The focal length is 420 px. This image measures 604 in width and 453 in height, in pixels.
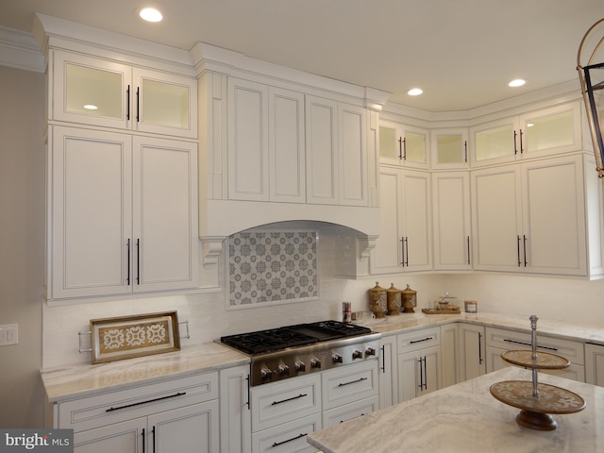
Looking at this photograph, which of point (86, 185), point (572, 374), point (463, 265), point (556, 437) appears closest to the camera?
point (556, 437)

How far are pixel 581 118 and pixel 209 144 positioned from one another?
291cm

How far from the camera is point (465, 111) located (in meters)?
4.10

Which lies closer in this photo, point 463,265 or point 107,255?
point 107,255

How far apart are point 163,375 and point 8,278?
3.57 feet

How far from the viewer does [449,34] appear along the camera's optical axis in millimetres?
2533

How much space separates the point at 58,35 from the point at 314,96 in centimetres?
169

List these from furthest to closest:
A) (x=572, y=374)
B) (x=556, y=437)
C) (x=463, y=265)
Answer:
(x=463, y=265) > (x=572, y=374) > (x=556, y=437)

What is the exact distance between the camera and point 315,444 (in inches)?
61.7

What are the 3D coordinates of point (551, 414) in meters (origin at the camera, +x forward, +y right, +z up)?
(1.62, 0.97, -0.73)

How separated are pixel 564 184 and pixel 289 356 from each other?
261 cm

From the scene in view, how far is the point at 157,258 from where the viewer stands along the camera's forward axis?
8.32 feet

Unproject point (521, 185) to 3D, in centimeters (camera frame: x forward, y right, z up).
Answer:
(365, 193, 36)

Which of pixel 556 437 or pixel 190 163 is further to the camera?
pixel 190 163

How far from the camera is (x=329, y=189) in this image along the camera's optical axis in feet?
10.6

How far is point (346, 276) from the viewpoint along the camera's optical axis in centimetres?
363

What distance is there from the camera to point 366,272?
3.62 m

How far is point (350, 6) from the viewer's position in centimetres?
222

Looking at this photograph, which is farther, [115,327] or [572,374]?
[572,374]

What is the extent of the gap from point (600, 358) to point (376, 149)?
7.39 ft

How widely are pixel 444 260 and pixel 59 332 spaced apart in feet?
10.8

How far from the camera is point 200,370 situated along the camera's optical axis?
2365 mm

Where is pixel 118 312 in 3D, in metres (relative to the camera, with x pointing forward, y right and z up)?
(2.64, -1.17, -0.55)
